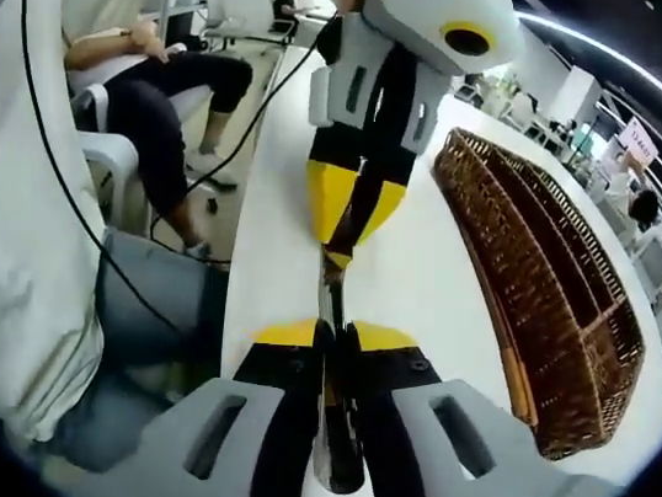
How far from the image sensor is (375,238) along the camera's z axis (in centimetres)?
17.9

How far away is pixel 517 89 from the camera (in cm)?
244.0

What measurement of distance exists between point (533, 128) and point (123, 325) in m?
3.910

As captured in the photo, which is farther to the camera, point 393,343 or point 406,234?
point 406,234

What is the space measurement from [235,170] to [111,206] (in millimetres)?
844

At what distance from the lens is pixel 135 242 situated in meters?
0.321

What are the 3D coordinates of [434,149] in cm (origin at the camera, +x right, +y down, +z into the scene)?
(14.0, -12.9, 31.2)

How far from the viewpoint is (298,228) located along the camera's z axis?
0.164m

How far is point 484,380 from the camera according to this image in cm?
13.0

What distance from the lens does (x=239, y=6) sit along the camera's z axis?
1.809 m

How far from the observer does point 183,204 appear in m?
0.676

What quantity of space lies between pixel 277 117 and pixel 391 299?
21.1 cm

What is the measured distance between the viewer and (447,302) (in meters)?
0.162

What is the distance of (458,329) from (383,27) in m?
0.182

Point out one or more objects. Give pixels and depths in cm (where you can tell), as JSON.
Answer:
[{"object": "utensil", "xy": [330, 286], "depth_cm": 14.6}, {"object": "basket", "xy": [562, 304]}, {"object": "table", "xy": [427, 267], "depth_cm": 17.6}]

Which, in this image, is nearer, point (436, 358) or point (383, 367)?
point (383, 367)

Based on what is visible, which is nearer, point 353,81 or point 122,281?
point 353,81

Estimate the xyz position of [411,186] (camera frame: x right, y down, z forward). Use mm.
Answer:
(77, -57, 235)
